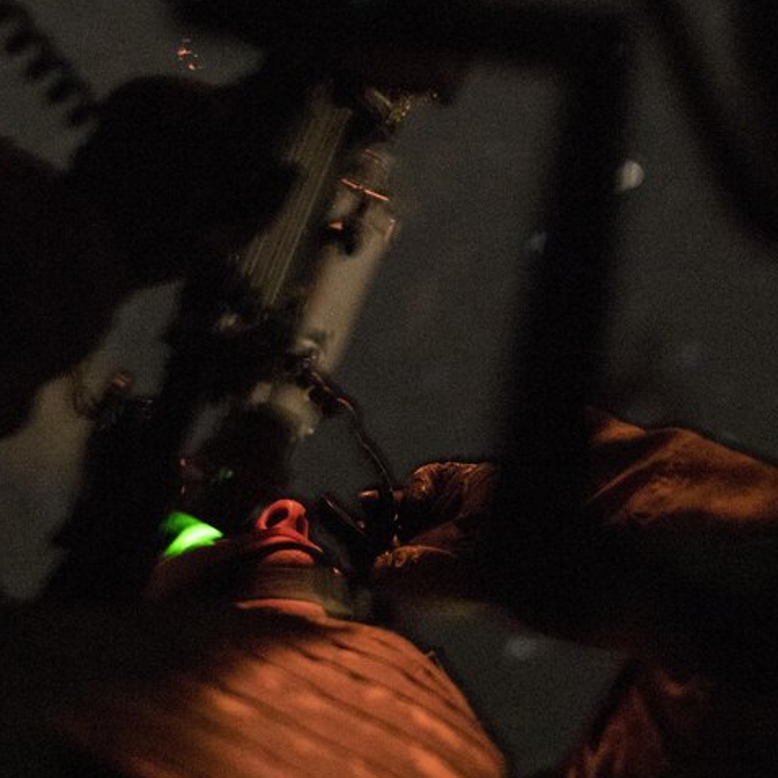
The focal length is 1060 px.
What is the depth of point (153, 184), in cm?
70.4
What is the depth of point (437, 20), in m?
0.83
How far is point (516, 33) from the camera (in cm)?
84.6
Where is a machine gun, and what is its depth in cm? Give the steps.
Pixel: (249, 350)
Endpoints: (127, 594), (383, 90)
Size in the image = √((383 − 127)² + (594 − 90)²) = 565 px
Physical size ≈ 50.0 cm
Distance from the camera = focal length × physical size / size in the image = 1060 × 50.0 / 565 = 93.8 cm
